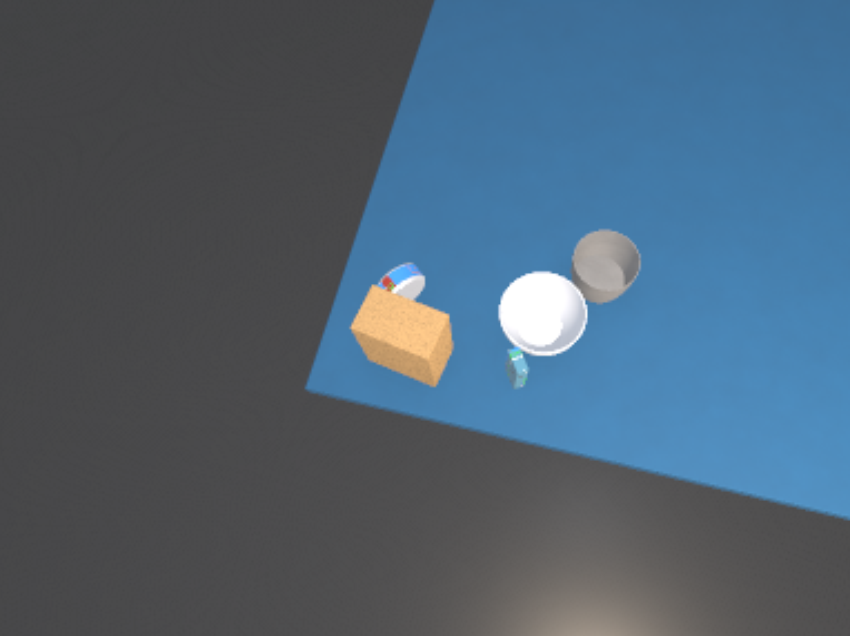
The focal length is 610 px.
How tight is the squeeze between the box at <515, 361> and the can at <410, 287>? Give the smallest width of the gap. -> 7.7 in
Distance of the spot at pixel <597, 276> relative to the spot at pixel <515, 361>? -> 10.2 in
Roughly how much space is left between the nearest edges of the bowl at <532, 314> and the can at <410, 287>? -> 5.4 in
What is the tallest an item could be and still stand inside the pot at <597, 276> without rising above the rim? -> 2.9 in
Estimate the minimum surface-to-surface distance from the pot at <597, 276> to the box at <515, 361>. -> 6.4 in
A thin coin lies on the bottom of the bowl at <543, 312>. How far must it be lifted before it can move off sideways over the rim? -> 2.4 in
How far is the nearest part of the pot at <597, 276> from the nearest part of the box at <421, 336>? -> 9.1 in
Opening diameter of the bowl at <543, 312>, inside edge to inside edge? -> 5.4 in
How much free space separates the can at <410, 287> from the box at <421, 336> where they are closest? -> 0.5 in
